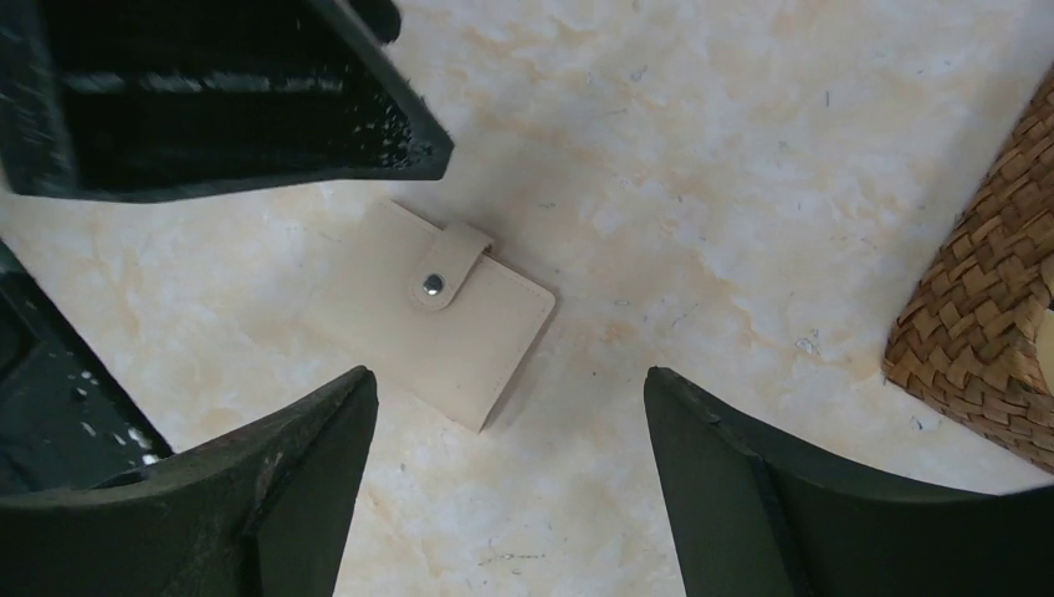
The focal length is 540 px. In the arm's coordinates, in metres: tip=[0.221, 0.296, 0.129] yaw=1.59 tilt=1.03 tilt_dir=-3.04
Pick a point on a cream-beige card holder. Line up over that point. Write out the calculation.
Cream-beige card holder: pixel (433, 314)
Where the gripper would land: (547, 381)
Offset right in the image ~ -0.052 m
Offset up in the image ~ 0.031 m
Image right, in the arm's axes = (cos(yaw), sin(yaw)) = (cos(1.59), sin(1.59)) = (-0.019, 1.000)
Image up, in the arm's axes = (-sin(yaw), cos(yaw)) = (-1.000, -0.019)
Move = offset right * image right + offset up * image up = -0.052 * (-0.019, 1.000) + 0.031 * (-1.000, -0.019) = (-0.030, -0.053) m
Target = tip + move = (0.221, 0.296) + (-0.030, -0.053) = (0.191, 0.243) m
Distance to move = sqrt((-0.030)**2 + (-0.053)**2) = 0.061 m
Lined up before moving (within 0.02 m)? 0.061 >= 0.02, so no
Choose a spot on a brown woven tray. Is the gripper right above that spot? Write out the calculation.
Brown woven tray: pixel (960, 351)
Where the gripper would land: (547, 381)
Offset right in the image ~ 0.155 m
Offset up in the image ~ 0.011 m
Image right, in the arm's axes = (cos(yaw), sin(yaw)) = (cos(1.59), sin(1.59)) = (-0.019, 1.000)
Image up, in the arm's axes = (-sin(yaw), cos(yaw)) = (-1.000, -0.019)
Move = offset right * image right + offset up * image up = 0.155 * (-0.019, 1.000) + 0.011 * (-1.000, -0.019) = (-0.014, 0.155) m
Target = tip + move = (0.221, 0.296) + (-0.014, 0.155) = (0.207, 0.451) m
Distance to move = sqrt((-0.014)**2 + 0.155**2) = 0.156 m
Lined up (within 0.02 m)? 0.156 >= 0.02, so no
